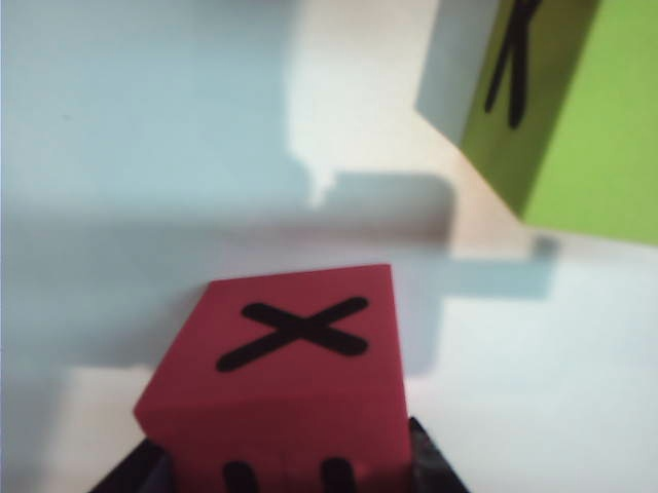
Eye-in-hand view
Let me know the depth of the spot at pixel (397, 440). [cm] Round it.

8

which is deeper the spot at pixel (556, 405) or the spot at pixel (19, 104)

spot at pixel (556, 405)

In the actual world, the spot at pixel (468, 80) is how far from the spot at pixel (270, 344), in cm? Round it.

7

Tell me the distance from the viewpoint to the spot at pixel (270, 344). [cm] Round it.

10

From where this photo was taken, how far away is the spot at pixel (255, 58), in cm? Round it.

10

What depth would a depth sensor at the camera report for the spot at pixel (468, 80), in cm? Round it.

11

Depth estimate for the spot at pixel (19, 135), please. [cm] Round it.

11

